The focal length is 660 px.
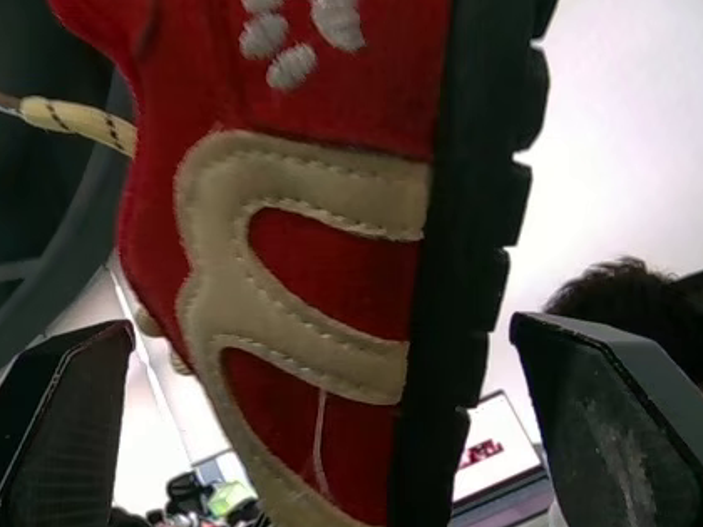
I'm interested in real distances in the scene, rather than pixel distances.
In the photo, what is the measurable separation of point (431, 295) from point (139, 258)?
0.148ft

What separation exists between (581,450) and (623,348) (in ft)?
0.051

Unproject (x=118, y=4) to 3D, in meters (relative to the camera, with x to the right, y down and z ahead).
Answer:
(-0.033, -0.037, 0.093)

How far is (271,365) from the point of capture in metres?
0.097

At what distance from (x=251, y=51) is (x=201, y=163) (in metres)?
0.017

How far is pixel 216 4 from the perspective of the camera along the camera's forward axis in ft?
0.297

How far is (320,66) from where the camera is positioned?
0.296ft

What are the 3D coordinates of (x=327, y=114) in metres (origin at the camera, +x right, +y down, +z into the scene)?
(-0.004, -0.020, 0.092)

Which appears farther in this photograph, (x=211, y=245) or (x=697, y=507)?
(x=211, y=245)

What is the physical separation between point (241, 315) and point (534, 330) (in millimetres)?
47

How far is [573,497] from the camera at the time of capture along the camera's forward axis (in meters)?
0.093

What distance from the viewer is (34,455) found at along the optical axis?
6.5 cm

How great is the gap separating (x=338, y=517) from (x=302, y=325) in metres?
0.034

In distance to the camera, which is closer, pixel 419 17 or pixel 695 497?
pixel 695 497

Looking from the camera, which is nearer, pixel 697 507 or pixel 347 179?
pixel 697 507

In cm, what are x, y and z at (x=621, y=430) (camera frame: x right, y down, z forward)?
(3.1, 2.0, 7.8)

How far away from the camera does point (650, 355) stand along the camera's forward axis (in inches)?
3.25

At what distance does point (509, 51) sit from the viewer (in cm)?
9.0

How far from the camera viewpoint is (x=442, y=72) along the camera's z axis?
9.0cm

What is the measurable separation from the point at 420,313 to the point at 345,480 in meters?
0.030

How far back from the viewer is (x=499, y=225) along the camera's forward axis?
95 millimetres
